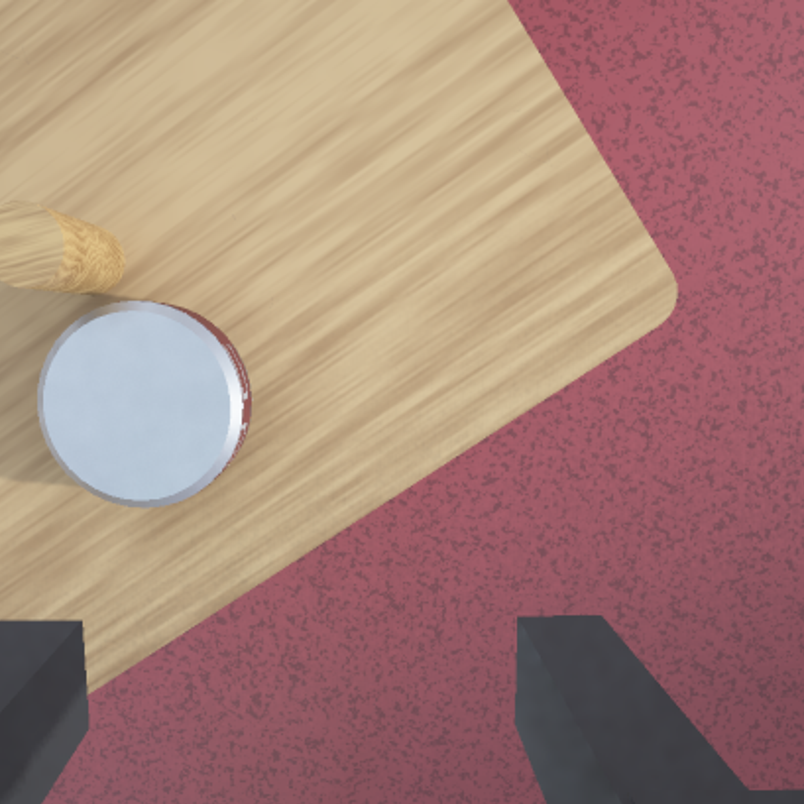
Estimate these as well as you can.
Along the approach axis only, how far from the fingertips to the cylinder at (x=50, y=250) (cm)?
approximately 17.6 cm

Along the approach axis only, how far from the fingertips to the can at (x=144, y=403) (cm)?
approximately 21.3 cm

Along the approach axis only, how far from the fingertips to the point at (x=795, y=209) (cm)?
approximately 24.1 cm

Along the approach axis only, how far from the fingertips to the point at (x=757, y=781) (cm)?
approximately 23.8 cm

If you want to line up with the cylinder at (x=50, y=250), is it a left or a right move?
left

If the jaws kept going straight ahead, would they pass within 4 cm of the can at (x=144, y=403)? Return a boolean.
false

